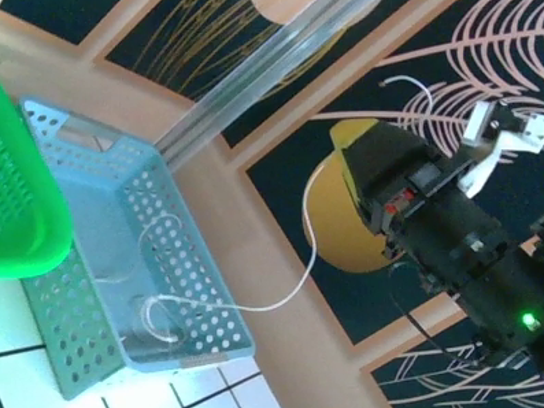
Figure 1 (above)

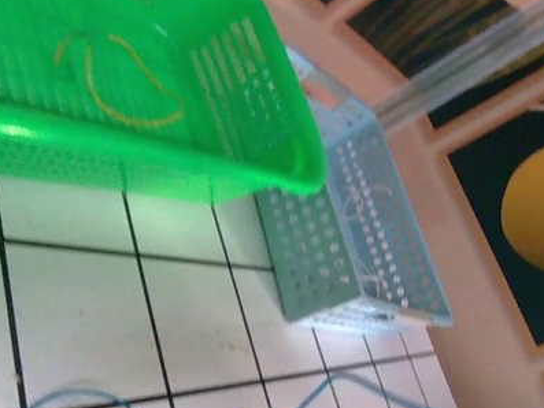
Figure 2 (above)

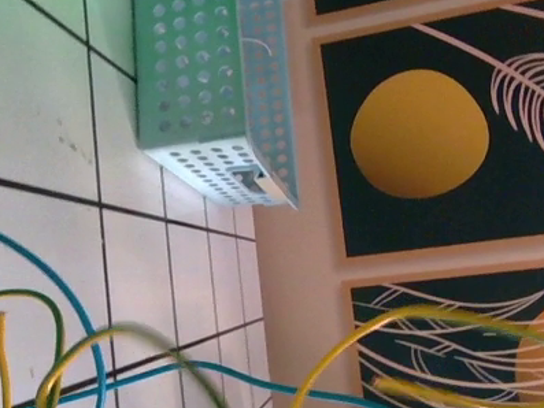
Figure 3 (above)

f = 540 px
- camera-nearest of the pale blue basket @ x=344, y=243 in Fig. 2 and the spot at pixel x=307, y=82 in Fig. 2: The pale blue basket @ x=344, y=243 in Fig. 2.
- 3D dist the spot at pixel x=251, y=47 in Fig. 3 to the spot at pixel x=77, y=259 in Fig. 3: 377 millimeters.
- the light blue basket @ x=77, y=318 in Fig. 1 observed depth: 433 millimeters.
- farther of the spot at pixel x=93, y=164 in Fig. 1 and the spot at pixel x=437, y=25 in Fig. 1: The spot at pixel x=437, y=25 in Fig. 1.
